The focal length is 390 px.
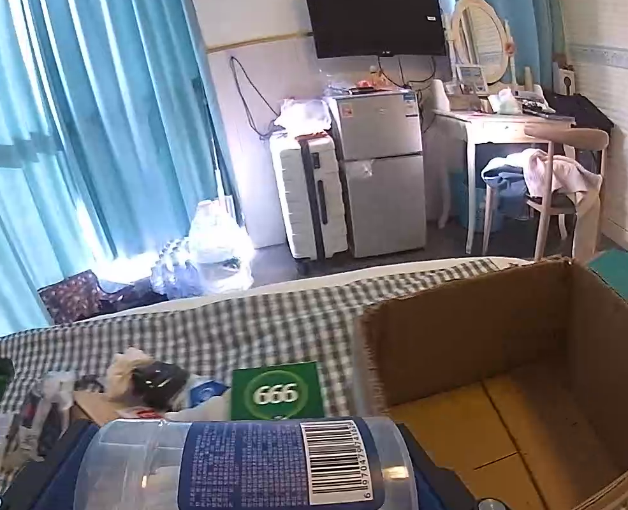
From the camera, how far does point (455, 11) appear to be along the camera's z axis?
1.793m

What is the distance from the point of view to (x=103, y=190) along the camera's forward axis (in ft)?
6.783

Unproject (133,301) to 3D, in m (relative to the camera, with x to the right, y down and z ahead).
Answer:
(-0.882, 0.213, 1.782)

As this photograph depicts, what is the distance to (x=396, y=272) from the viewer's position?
2.150ft

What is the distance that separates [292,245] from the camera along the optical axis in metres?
1.920

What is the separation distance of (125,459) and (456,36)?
2.348 meters

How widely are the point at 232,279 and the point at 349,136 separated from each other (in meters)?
0.849

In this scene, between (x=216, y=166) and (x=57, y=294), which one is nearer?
(x=57, y=294)

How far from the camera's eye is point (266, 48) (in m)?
1.862

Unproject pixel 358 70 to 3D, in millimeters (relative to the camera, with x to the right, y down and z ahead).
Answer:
(271, -988, 1942)

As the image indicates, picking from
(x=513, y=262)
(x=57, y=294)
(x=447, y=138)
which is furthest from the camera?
(x=447, y=138)

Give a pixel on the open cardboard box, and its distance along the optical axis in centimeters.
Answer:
(521,393), 39.8 centimeters

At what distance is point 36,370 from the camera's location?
51.5 centimetres

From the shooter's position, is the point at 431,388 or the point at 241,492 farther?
the point at 431,388

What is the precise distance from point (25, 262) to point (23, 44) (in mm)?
1274

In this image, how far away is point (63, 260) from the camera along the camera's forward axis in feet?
5.937

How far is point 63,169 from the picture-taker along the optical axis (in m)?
1.882

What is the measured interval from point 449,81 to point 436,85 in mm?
146
